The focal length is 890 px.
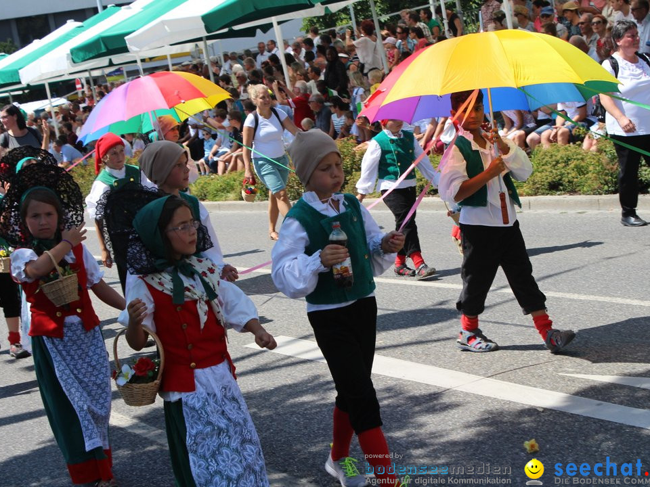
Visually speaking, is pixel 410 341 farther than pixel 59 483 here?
Yes

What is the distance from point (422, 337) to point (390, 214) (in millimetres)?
6181

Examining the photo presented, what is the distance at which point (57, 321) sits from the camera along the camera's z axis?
506 cm

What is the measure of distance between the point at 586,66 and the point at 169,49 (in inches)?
805

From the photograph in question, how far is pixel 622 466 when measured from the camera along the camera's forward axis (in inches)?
168

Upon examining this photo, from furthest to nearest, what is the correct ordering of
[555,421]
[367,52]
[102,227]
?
[367,52] → [102,227] → [555,421]

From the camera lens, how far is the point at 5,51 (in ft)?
175

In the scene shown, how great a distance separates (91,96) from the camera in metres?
32.1

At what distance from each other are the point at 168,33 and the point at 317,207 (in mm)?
12819

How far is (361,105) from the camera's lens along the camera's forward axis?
16.1 metres

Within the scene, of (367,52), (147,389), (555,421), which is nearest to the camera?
(147,389)

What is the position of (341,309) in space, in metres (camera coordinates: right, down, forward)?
(0.08, 0.32, 4.31)

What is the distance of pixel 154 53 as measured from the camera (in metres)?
22.5

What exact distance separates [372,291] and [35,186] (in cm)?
209

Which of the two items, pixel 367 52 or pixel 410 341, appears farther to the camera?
pixel 367 52

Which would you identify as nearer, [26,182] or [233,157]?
[26,182]

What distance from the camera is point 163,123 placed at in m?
9.17

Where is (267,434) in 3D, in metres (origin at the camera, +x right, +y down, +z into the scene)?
(-0.36, 1.18, 5.48)

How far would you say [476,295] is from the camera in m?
6.19

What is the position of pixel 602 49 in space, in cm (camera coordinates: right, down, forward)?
(412, -288, 1319)

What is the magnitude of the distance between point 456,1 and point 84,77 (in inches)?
773

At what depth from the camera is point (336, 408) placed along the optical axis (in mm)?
4466

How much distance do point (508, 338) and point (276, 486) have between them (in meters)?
2.51
